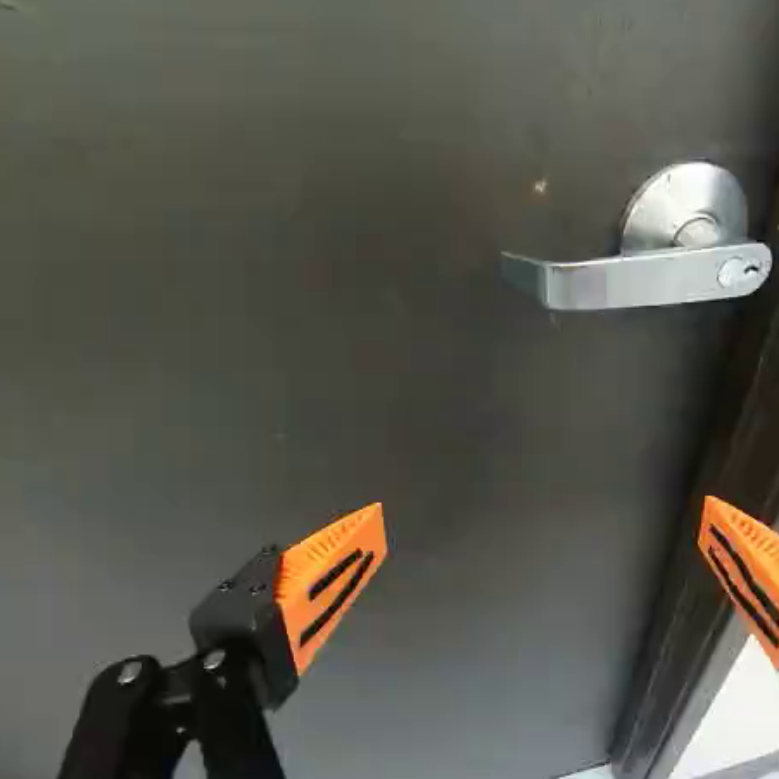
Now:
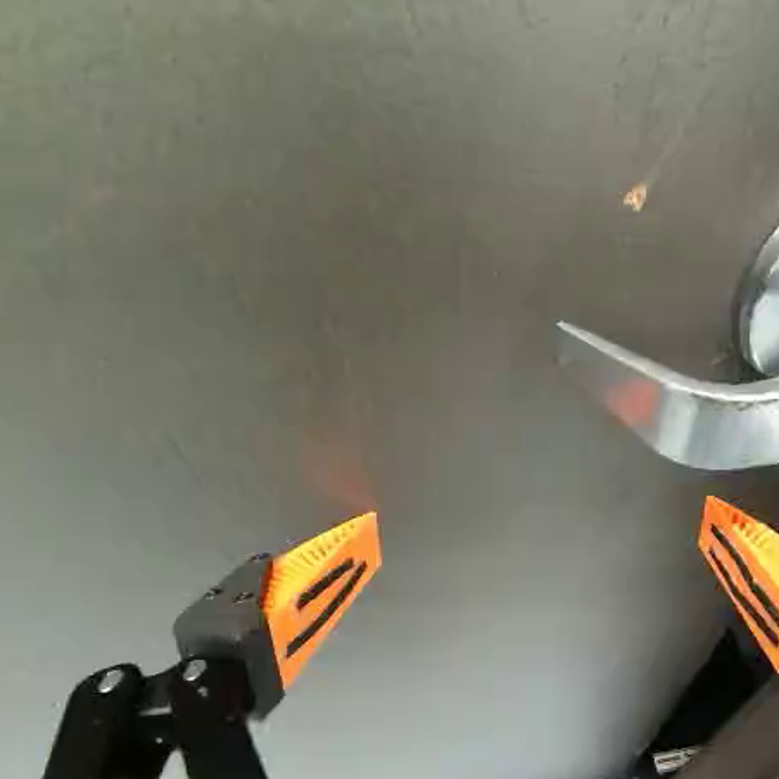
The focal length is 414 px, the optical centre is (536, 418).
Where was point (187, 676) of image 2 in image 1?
on the gripper
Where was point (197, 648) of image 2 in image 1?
on the gripper
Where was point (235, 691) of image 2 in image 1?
on the gripper
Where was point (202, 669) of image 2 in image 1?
on the gripper
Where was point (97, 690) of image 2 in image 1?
on the gripper
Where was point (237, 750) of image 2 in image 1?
on the gripper
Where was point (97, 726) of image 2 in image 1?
on the gripper
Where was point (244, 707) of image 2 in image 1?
on the gripper
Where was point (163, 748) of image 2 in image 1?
on the gripper
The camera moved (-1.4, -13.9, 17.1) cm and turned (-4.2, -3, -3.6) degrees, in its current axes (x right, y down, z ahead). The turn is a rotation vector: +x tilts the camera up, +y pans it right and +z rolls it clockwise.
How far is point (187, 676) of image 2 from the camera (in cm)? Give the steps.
In image 1: it moves with the camera, so can't triangulate
Depth by eye ≈ 9.7 cm
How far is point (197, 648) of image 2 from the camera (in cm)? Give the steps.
In image 1: it moves with the camera, so can't triangulate
Depth by eye ≈ 9.9 cm
